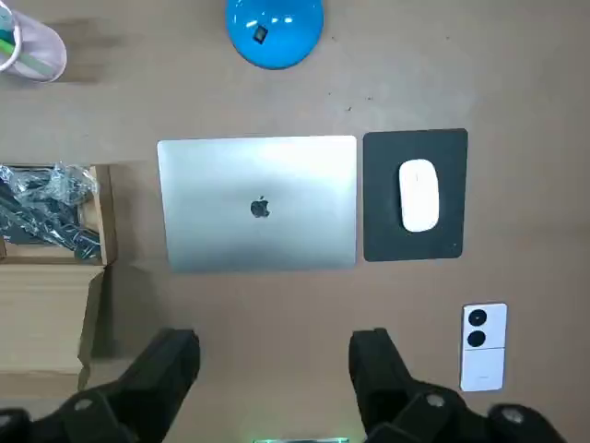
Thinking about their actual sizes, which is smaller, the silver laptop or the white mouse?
the white mouse
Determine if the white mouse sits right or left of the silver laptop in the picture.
right
